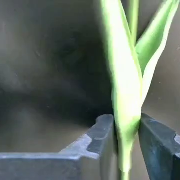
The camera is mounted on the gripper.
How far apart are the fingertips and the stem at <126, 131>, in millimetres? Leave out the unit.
21

